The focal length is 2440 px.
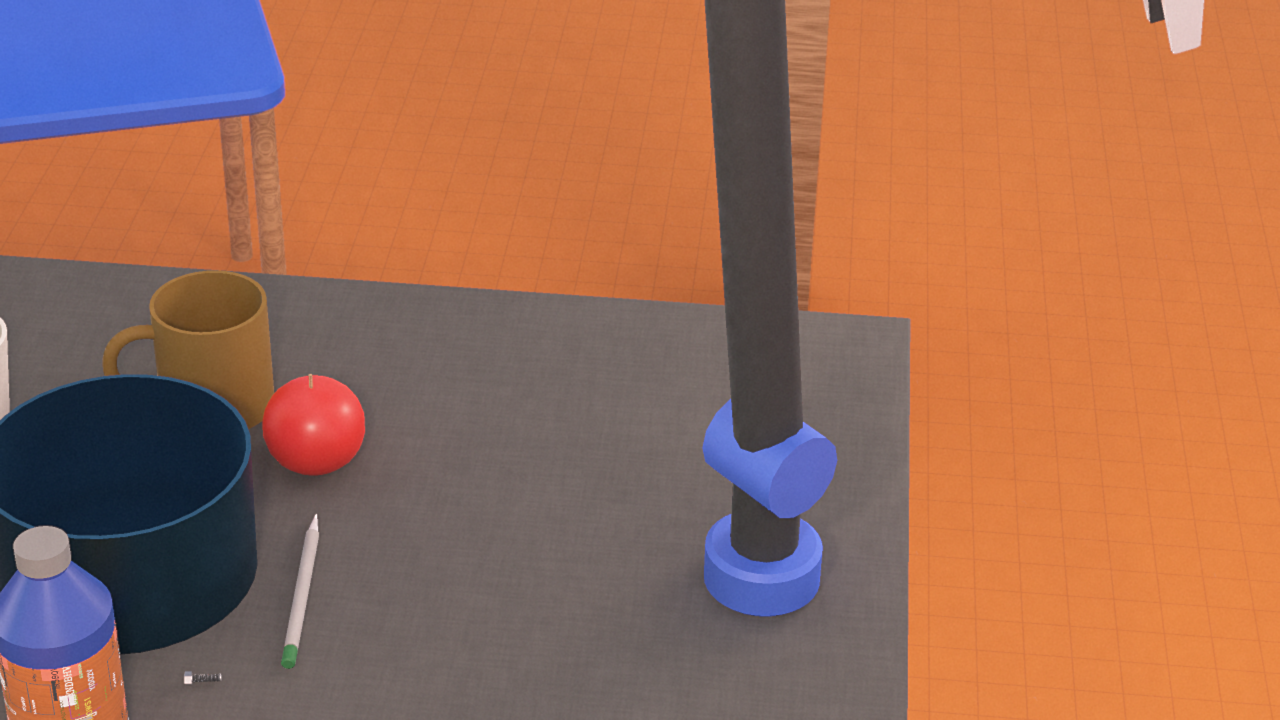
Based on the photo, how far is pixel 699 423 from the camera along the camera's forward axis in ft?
5.656

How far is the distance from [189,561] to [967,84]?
235.0 cm

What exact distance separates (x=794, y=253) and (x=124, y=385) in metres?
0.471

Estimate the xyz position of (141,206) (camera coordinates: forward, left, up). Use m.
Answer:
(3.319, 0.679, 0.209)

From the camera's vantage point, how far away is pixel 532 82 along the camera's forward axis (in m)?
3.628

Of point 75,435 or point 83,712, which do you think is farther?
point 75,435

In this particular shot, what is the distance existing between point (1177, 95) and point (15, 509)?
95.65 inches

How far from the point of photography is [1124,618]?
2662mm

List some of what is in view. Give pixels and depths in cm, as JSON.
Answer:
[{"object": "bottle", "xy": [58, 636], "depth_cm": 135.7}, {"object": "pen", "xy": [300, 596], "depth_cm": 155.0}]

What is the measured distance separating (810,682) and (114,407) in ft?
1.613

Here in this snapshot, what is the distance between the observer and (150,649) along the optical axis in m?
1.518

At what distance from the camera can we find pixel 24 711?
1388 millimetres

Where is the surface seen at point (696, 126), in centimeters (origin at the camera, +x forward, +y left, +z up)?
(353.0, -8.2, 33.8)

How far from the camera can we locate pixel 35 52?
2708 millimetres

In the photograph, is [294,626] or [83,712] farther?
[294,626]

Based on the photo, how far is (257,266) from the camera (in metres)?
3.203

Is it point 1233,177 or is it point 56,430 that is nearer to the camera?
point 56,430

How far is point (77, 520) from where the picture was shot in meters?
1.615
